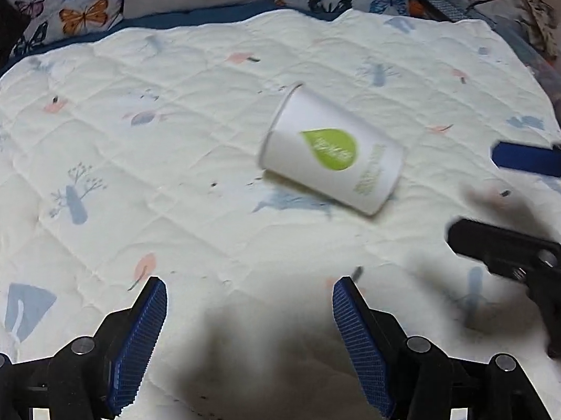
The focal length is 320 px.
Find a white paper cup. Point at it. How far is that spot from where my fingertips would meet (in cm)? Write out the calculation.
Where the fingertips would meet: at (246, 285), depth ≈ 13.1 cm
White paper cup: at (316, 143), depth ≈ 18.2 cm
Forward = object depth - fingertip depth = 18.2 - 13.1 = 5.1 cm
Right of the fingertips ≈ 4.1 cm
Down from the fingertips ≈ -6.8 cm
Distance = √(forward² + right² + down²) = √(5.1² + 4.1² + (-6.8)²) = 9.4 cm
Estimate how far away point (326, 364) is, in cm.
16.4
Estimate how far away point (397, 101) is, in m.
0.29
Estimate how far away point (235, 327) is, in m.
0.18
